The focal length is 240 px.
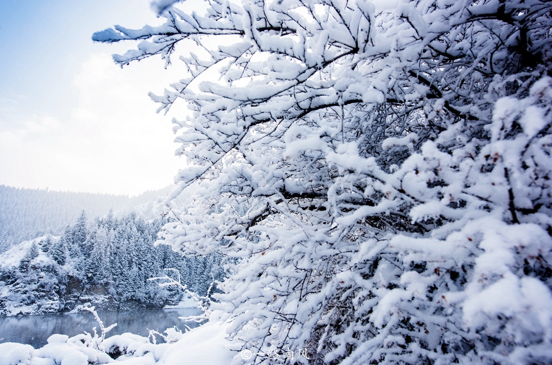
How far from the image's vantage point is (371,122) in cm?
205

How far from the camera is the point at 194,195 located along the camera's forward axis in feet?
8.26

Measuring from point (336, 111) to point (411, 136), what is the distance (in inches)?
45.1

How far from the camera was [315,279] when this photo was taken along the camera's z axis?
2.50m

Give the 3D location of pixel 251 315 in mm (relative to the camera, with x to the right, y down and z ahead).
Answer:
(-201, 1105, 2010)

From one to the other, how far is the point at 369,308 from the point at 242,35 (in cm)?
223

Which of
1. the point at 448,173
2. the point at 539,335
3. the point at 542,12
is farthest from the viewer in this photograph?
the point at 542,12

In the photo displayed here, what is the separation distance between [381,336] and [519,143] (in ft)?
4.61

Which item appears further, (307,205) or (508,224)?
(307,205)

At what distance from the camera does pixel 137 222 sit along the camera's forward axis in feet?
170

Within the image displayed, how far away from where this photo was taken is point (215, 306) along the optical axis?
6.79ft

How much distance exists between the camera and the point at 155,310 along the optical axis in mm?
40531

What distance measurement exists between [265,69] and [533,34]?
229 centimetres

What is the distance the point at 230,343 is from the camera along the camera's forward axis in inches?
150

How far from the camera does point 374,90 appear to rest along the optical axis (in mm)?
1597

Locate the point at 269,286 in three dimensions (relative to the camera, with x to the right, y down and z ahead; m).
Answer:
(-0.06, 0.93, 2.17)

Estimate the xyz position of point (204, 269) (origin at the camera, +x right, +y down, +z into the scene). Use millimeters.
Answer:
(-12845, 15607, 43625)

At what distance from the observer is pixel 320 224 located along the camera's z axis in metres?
2.51

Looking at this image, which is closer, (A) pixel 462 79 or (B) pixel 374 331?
(A) pixel 462 79

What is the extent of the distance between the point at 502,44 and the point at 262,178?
2062mm

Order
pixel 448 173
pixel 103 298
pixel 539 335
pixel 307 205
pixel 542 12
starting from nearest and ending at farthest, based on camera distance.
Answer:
pixel 539 335
pixel 448 173
pixel 542 12
pixel 307 205
pixel 103 298

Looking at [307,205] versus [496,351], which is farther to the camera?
[307,205]

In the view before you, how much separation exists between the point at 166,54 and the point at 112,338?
771 cm
